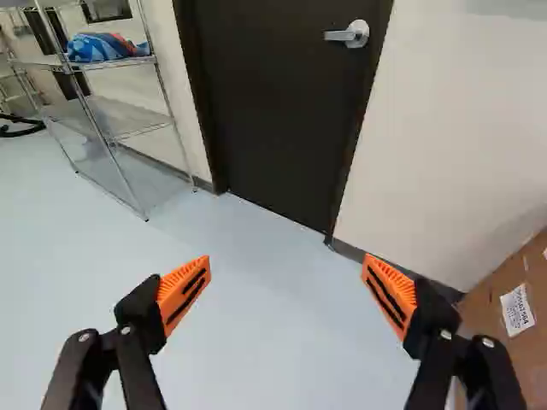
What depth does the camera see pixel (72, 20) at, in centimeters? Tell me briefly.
Somewhere near 143.6 cm.
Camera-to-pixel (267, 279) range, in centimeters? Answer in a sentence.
The depth is 109.7 cm.
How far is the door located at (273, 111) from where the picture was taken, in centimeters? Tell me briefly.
Depth: 103.5 cm.
